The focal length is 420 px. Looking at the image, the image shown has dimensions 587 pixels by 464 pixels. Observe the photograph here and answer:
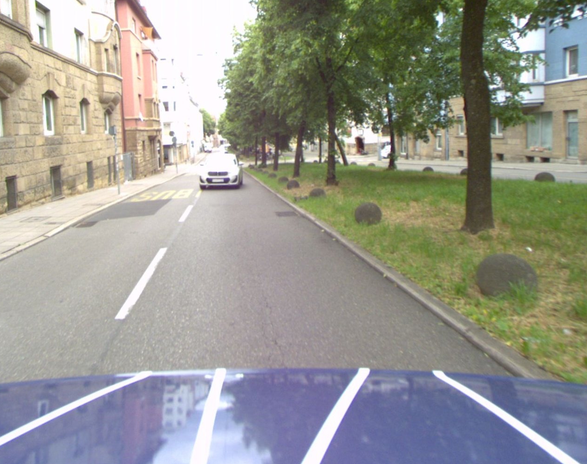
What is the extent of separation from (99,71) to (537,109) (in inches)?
990

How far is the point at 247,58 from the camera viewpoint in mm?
27050

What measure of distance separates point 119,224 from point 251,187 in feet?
32.8

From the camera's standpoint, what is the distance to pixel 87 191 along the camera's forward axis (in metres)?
18.2

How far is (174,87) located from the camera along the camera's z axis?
2157 inches

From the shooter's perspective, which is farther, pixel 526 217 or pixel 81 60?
pixel 81 60

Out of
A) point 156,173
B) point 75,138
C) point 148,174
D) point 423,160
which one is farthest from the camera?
point 423,160

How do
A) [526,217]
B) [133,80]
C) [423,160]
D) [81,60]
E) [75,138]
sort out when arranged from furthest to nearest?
[423,160]
[133,80]
[81,60]
[75,138]
[526,217]

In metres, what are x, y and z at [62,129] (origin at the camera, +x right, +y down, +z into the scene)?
(-9.18, -3.93, 15.11)

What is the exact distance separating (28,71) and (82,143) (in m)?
6.36

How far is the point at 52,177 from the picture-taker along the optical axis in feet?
49.4

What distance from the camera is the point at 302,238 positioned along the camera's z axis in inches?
328

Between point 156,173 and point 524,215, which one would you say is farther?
point 156,173

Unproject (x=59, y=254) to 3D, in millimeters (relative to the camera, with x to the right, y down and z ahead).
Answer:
(-4576, 460, 7789)

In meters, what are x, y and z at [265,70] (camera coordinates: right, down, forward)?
(-1.19, -6.51, 16.40)

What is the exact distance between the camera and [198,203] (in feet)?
46.9

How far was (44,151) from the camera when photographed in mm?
13544

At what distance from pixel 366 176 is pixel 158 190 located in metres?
10.1

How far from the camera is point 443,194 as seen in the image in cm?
1083

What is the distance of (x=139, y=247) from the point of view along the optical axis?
7778mm

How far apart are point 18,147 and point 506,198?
13169 mm

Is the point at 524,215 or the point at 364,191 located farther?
the point at 364,191

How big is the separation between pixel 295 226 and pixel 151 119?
1113 inches
